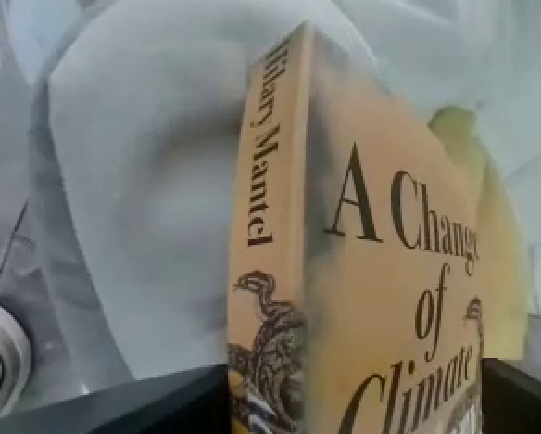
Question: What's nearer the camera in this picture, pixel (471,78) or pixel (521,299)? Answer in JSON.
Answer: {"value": "pixel (471,78)"}

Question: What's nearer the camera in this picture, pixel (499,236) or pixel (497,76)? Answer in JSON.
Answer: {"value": "pixel (497,76)"}

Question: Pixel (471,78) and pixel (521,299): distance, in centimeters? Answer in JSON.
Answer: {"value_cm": 32.6}

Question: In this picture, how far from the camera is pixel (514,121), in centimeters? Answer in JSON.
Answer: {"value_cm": 27.1}

